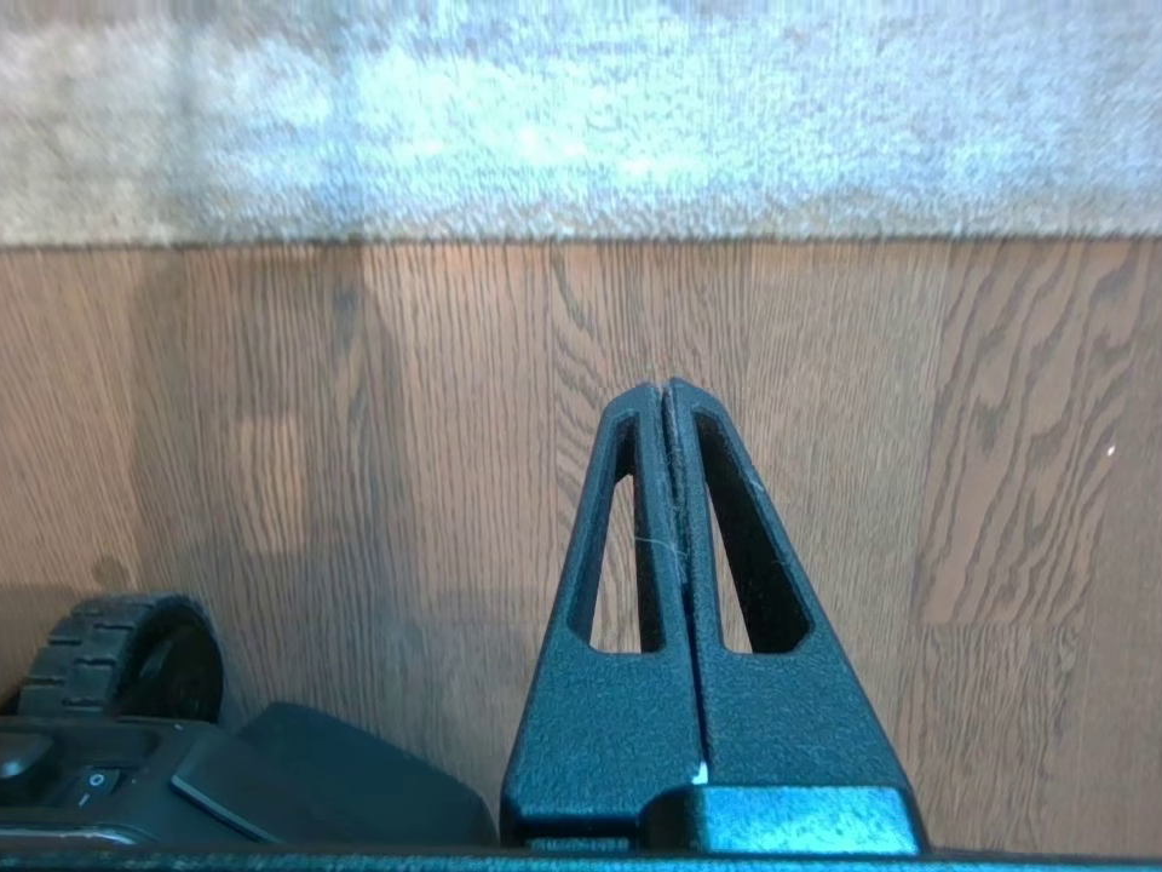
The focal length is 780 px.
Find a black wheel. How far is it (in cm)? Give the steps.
Position in the image: (126, 661)
Opposite edges: (38, 653), (221, 659)
Size in the image = sqrt((221 - 38)^2 + (659 - 653)^2) = 183 px
Physical size ≈ 11.6 cm
Depth = focal length * physical size / size in the image = 780 * 11.6 / 183 = 49.4 cm
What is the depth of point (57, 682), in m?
0.45
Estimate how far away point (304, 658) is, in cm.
57.8
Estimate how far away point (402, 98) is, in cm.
46.0
